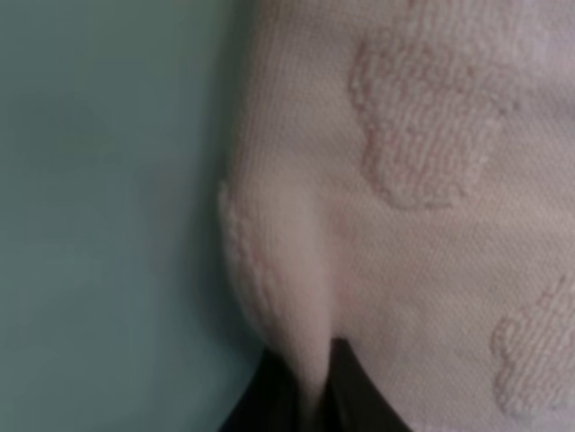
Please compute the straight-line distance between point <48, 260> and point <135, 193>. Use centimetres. 2.2 cm
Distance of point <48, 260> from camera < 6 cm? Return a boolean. False
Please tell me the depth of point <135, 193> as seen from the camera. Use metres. 0.104 m
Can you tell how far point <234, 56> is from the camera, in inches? 3.8 in
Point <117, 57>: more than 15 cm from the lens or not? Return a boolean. False
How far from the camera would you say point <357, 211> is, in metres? 0.103 m
